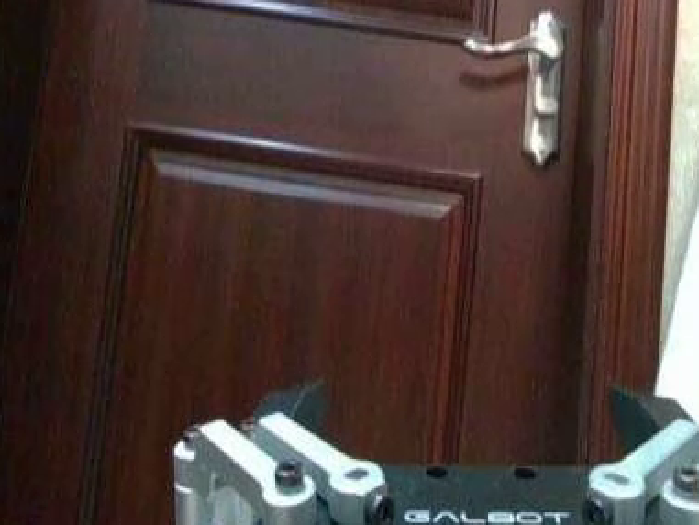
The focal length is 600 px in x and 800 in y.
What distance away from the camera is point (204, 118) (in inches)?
29.77

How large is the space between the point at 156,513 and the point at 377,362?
0.937 ft

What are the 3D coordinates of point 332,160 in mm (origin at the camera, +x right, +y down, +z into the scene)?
(-17, -93, 735)

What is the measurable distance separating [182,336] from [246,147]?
18.4cm

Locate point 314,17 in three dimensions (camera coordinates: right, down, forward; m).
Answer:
(-0.041, -0.229, 0.744)

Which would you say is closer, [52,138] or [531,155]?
[531,155]

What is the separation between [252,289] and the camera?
74.4 cm

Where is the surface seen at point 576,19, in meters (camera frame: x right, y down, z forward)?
(0.283, -0.226, 0.698)

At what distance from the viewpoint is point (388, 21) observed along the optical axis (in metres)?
0.732

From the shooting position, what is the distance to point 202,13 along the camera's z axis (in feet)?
2.499

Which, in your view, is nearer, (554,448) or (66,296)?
(554,448)

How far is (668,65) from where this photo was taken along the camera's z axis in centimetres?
57.4

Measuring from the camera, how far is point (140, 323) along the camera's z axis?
0.759 m

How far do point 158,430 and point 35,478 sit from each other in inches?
5.67

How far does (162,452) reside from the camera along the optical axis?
75.1cm

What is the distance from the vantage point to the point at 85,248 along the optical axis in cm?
76.8

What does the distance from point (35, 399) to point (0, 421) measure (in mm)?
42

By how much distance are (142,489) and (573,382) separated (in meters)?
0.504

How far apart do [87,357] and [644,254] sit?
63.8 cm

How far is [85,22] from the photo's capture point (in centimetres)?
77.8

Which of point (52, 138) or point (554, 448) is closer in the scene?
point (554, 448)
